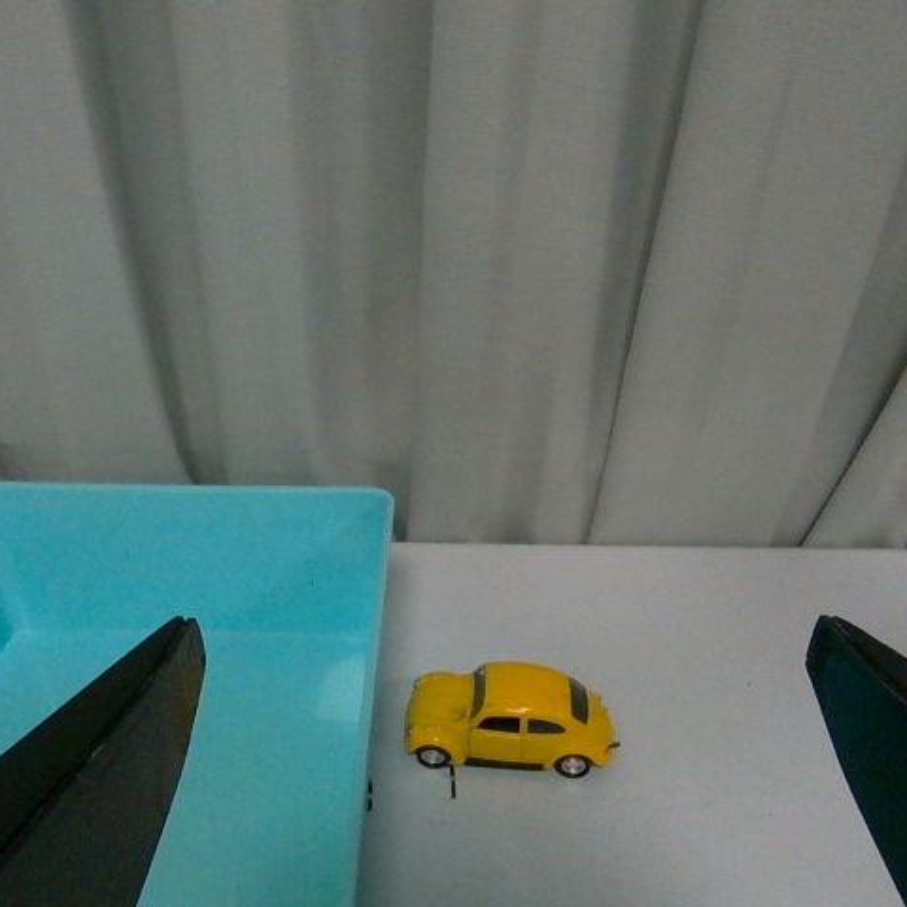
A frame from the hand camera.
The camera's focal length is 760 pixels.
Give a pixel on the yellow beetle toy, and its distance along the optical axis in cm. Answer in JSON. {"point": [513, 718], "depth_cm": 36.4}
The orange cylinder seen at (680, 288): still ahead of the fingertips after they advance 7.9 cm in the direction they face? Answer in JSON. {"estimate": null}
